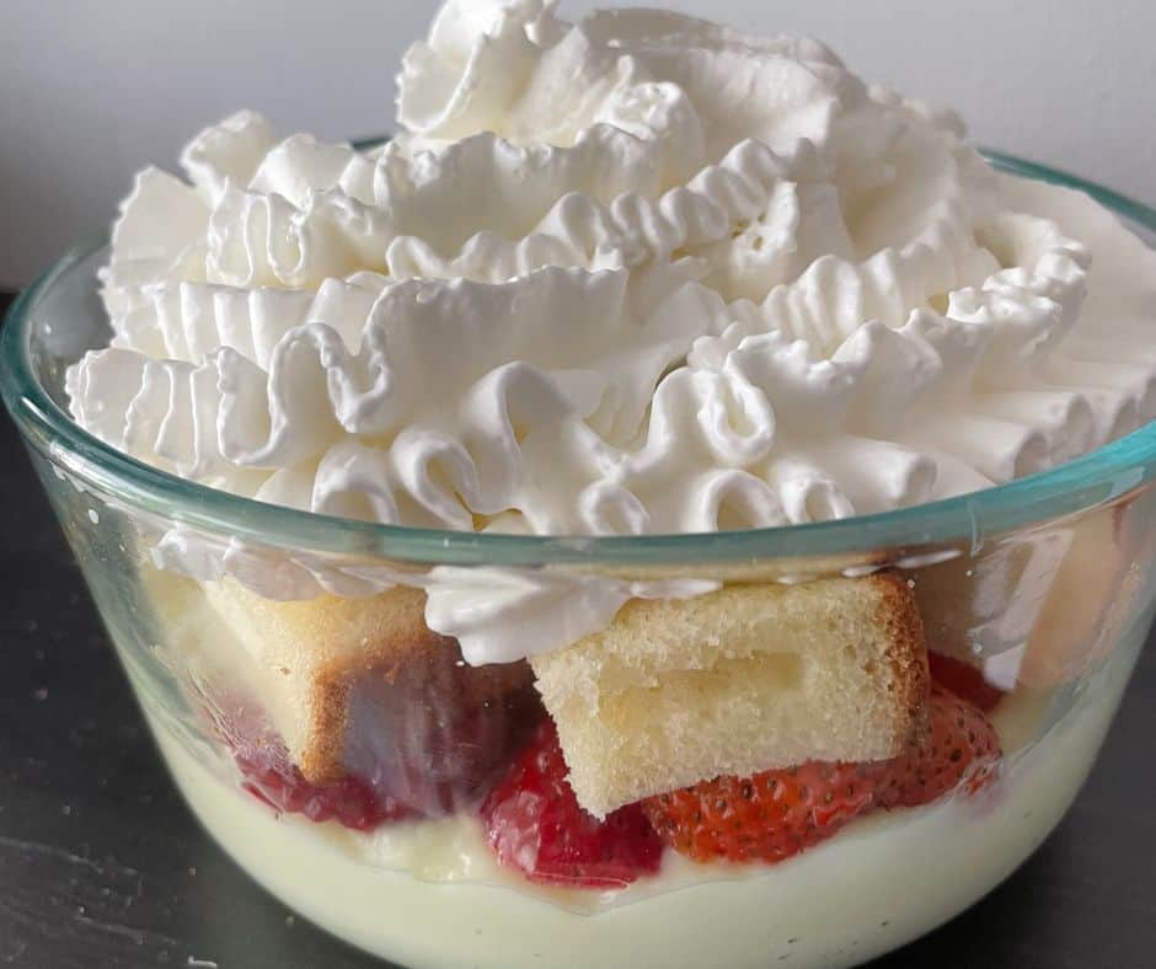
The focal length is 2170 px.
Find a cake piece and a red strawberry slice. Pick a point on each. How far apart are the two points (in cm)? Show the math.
Cake piece: pixel (737, 684), depth ≈ 22.7 cm
Red strawberry slice: pixel (827, 791), depth ≈ 22.8 cm
Gap across the image ≈ 1.5 cm
Depth gap = 22.8 - 22.7 = 0.1 cm
Straight-line distance = √(gap across the image² + depth gap²) = √(1.5² + 0.1²) = 1.5 cm
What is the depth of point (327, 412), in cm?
23.5
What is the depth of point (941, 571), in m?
0.224
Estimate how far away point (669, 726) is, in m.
0.227
